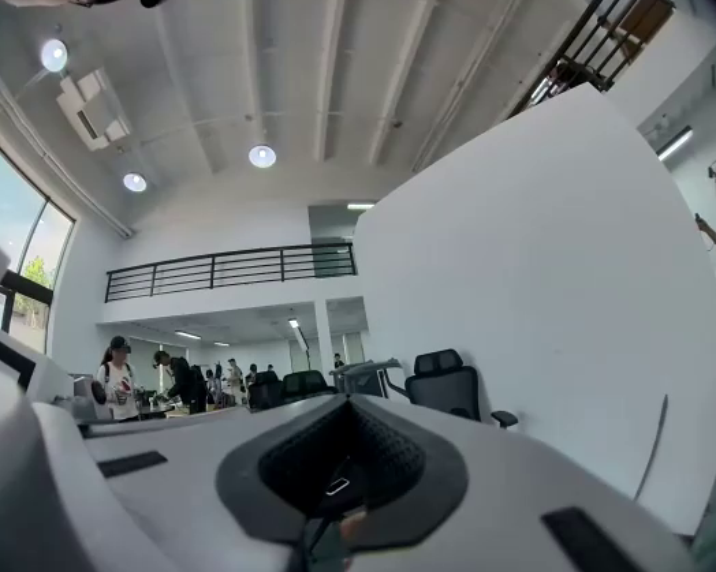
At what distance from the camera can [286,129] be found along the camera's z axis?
11.755ft

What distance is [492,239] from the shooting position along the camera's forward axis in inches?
38.47

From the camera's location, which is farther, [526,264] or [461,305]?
[461,305]

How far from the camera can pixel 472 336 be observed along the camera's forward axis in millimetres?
1203

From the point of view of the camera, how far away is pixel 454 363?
135.4cm

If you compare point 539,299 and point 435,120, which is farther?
point 435,120

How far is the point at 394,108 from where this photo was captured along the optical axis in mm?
3314

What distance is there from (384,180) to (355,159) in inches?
35.63

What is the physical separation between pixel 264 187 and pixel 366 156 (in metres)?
2.60

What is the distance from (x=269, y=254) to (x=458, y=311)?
3703 millimetres

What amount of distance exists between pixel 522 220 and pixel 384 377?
2070mm

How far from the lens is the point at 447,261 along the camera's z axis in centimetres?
137.3

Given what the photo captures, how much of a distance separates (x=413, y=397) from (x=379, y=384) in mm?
867

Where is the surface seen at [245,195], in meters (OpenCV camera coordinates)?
(-2.545, -2.079, 4.107)

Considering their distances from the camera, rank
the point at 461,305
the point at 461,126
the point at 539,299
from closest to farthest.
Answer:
the point at 539,299 → the point at 461,305 → the point at 461,126

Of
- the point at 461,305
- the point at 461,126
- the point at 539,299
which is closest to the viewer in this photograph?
the point at 539,299

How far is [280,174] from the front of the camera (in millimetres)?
4377

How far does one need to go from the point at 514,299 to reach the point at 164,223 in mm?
6164

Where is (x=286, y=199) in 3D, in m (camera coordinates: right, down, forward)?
(-1.585, -1.935, 4.252)

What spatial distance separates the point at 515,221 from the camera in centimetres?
82.1

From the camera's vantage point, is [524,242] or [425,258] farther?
[425,258]

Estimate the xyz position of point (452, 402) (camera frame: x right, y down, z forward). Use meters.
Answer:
(0.679, 0.815, 1.266)

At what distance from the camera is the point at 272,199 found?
165.29 inches
